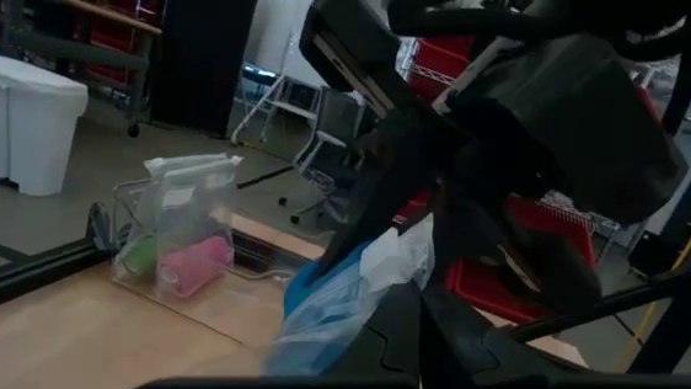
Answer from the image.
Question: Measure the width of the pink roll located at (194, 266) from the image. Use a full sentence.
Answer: A grasp on the pink roll located at (194, 266) requires a jaw opening of about 5.2 cm.

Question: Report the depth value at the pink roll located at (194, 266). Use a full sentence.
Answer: The camera is separated from the pink roll located at (194, 266) by 47.6 cm.

